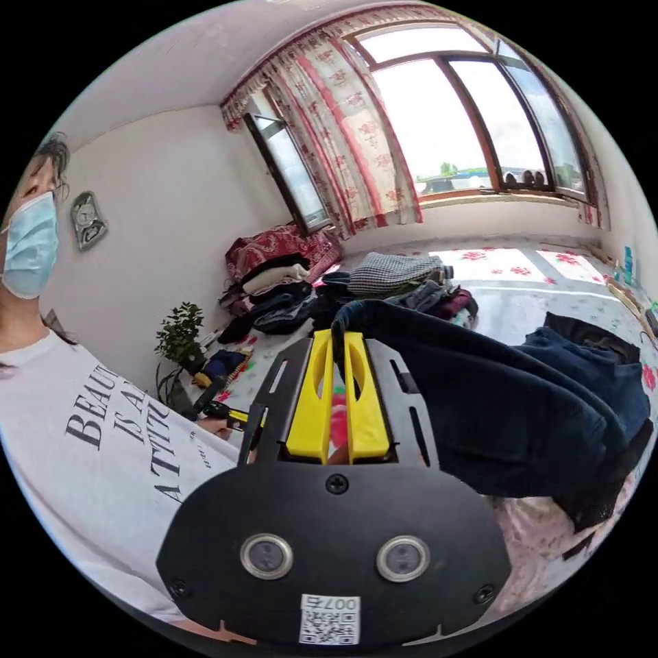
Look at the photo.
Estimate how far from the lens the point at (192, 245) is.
About 1444 mm.

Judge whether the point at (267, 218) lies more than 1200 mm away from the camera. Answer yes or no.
Yes.

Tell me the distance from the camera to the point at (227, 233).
About 1663 mm.

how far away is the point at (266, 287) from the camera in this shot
About 1038 mm.

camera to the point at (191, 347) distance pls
About 1081 mm.

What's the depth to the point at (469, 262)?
About 1021 mm.

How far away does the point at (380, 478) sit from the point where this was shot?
About 44 mm.

